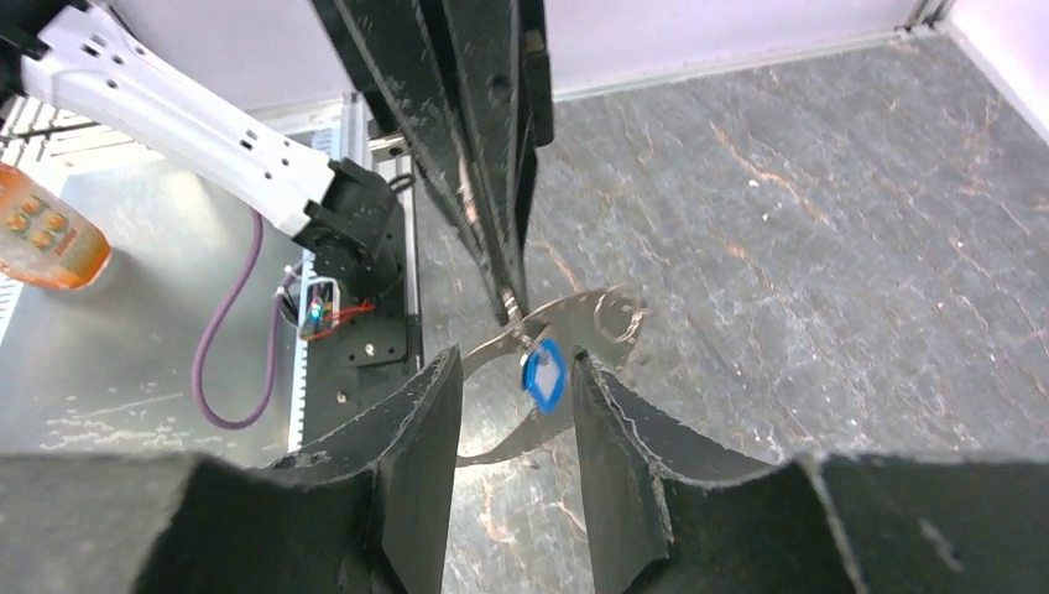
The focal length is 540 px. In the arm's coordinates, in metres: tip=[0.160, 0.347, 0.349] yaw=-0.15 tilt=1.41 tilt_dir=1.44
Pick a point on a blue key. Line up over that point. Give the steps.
Blue key: at (544, 371)
Where the gripper would land: (554, 523)
Offset right in the picture: about 0.006 m
Offset up in the picture: about 0.016 m
Picture right, in the arm's axes = (cos(yaw), sin(yaw)) = (cos(-0.15), sin(-0.15)) = (0.989, -0.149)
Picture up, in the arm's axes = (-sin(yaw), cos(yaw)) = (0.149, 0.989)
Move = offset right * picture right + offset up * picture up = 0.006 * (0.989, -0.149) + 0.016 * (0.149, 0.989) = (0.008, 0.015) m
New position = tip + move = (0.160, 0.347) + (0.008, 0.015) = (0.168, 0.362) m
Length of the move = sqrt(0.008^2 + 0.015^2) = 0.017 m
Lined up before moving (within 0.02 m)? 0.017 < 0.02, so yes
